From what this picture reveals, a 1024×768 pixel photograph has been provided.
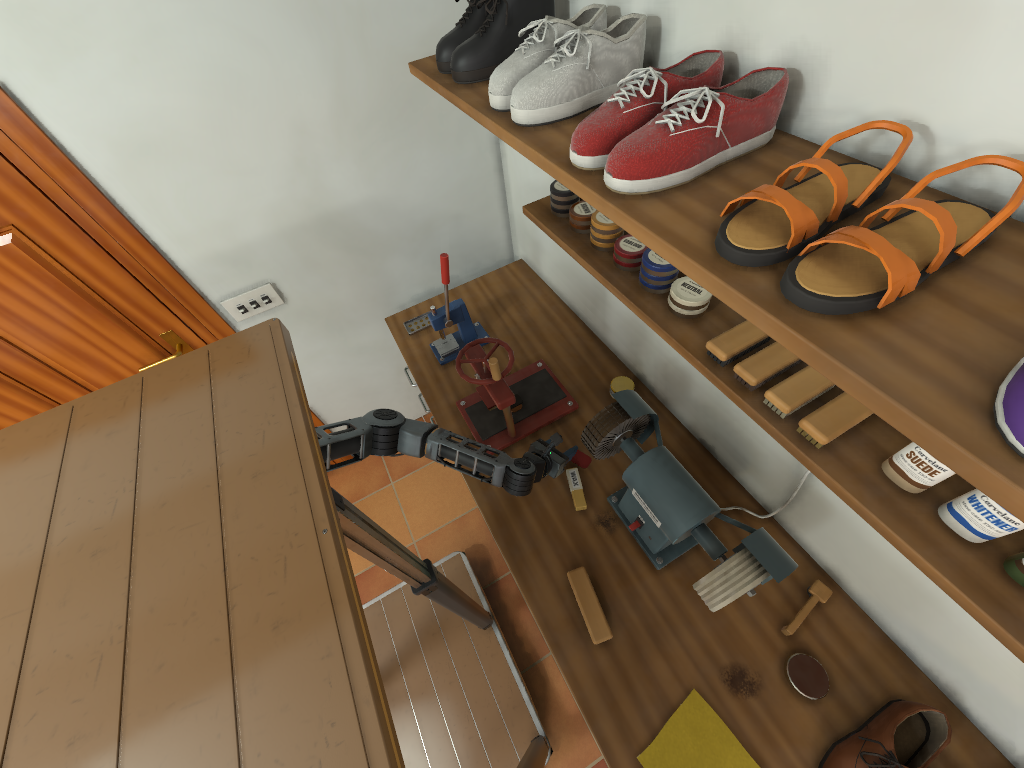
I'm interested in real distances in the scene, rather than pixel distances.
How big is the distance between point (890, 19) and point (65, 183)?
155.5 cm

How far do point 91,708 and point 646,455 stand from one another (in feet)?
2.797

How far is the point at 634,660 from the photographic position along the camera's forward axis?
2.777 ft

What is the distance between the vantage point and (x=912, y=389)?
31.4 centimetres

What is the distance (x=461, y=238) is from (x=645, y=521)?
121.3cm

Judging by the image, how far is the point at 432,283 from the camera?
1.660 m

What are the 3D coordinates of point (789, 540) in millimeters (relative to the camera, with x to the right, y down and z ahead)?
(654, 369, 947)

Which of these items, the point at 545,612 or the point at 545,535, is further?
the point at 545,535

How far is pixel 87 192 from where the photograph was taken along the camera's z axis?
0.980 meters

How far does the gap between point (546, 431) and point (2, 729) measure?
39.98 inches

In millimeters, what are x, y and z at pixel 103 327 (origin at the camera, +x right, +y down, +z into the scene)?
(-1207, -167, 1187)

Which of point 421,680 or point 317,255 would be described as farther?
point 421,680

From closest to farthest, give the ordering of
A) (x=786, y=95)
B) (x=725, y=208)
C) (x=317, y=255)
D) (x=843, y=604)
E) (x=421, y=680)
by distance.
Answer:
1. (x=725, y=208)
2. (x=786, y=95)
3. (x=843, y=604)
4. (x=317, y=255)
5. (x=421, y=680)

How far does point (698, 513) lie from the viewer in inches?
31.24

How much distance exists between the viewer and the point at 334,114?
1.118m

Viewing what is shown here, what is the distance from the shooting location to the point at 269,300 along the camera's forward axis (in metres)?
1.372

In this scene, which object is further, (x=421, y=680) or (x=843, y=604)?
(x=421, y=680)

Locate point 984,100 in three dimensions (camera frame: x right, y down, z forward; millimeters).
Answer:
(468, -281, 398)

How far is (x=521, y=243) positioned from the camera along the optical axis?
1.626 meters

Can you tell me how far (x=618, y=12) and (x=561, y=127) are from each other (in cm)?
28.7

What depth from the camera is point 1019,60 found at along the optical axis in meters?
0.369

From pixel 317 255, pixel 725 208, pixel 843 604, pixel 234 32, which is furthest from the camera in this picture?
pixel 317 255

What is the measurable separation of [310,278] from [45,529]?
1103mm
